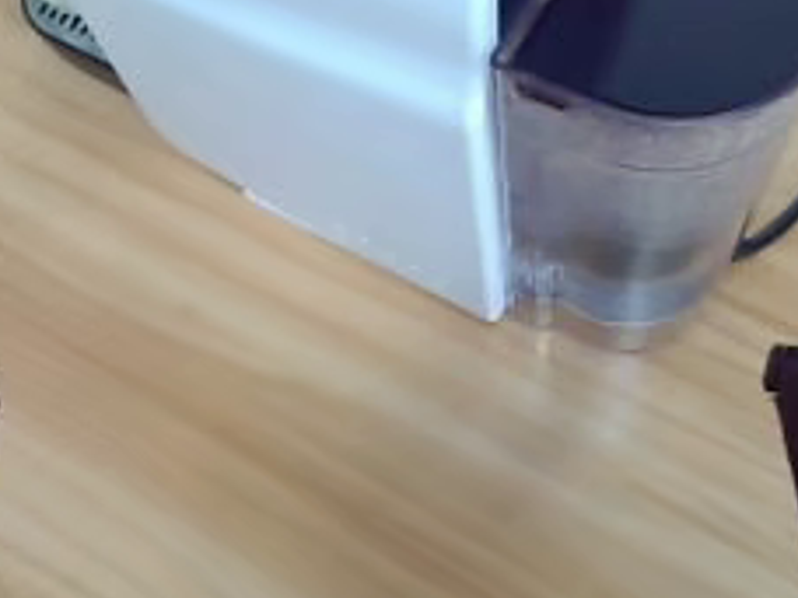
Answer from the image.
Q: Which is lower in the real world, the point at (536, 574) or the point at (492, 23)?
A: point at (536, 574)
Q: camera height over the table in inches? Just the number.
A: 15.2
